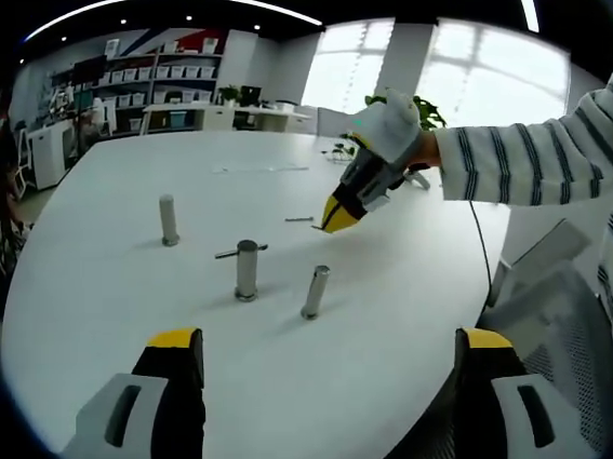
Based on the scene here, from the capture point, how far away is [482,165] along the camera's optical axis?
8.38 inches

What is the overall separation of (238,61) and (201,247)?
578.4cm

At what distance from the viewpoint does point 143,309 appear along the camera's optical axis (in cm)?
18.2

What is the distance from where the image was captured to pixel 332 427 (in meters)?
0.131

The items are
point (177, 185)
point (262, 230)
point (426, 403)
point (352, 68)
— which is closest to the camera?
point (426, 403)

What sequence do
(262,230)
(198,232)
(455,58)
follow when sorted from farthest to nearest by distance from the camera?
(455,58) → (262,230) → (198,232)

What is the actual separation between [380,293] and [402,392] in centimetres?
13.9

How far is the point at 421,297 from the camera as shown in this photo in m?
0.286

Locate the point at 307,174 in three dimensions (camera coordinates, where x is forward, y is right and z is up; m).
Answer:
(0.632, 0.002, 0.154)

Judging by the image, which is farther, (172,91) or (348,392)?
(172,91)

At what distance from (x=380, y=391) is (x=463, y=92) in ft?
9.455

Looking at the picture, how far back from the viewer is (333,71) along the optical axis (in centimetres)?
337.1

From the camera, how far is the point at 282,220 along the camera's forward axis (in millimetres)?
388

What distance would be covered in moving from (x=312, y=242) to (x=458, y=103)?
2692 mm

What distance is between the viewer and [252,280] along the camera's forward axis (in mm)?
221

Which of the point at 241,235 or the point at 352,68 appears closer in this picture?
the point at 241,235

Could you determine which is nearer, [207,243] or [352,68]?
[207,243]

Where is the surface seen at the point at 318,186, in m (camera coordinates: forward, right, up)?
(0.565, 0.029, 0.108)

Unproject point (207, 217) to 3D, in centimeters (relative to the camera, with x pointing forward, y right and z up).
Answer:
(34.7, -16.1, 1.9)

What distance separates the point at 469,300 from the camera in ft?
0.959

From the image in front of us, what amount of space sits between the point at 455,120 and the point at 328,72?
2.562 m

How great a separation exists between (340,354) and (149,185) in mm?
471

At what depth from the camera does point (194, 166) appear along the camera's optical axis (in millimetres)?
526
